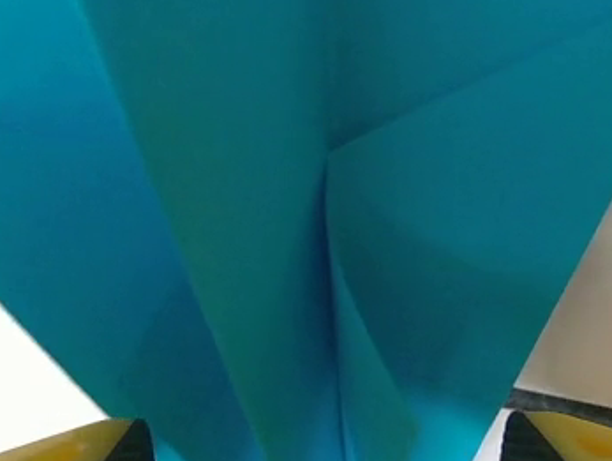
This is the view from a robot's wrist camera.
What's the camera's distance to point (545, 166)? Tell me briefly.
0.080 meters.

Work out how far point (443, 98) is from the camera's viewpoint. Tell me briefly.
Roughly 0.082 meters.

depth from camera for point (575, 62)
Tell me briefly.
Depth: 0.076 meters.

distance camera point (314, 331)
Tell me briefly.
Approximately 0.093 meters.

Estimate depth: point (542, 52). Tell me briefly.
Around 0.077 meters.

